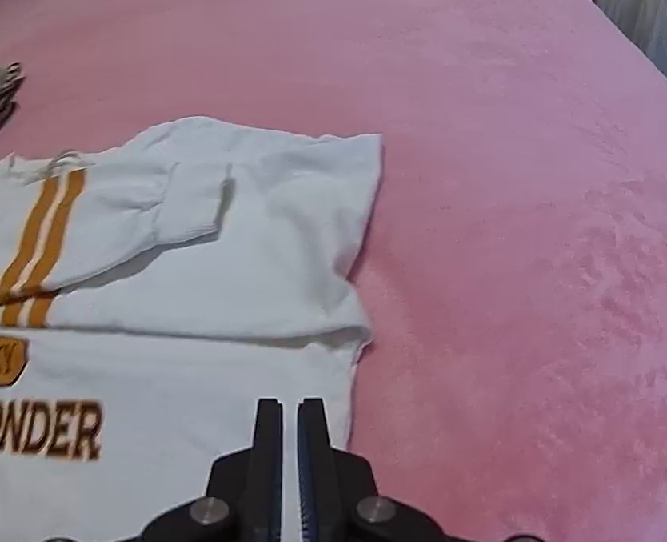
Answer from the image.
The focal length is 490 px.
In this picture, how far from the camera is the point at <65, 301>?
29.5 centimeters

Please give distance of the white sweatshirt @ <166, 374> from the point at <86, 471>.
7.2 centimeters

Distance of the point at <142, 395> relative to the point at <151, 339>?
3.7 centimeters

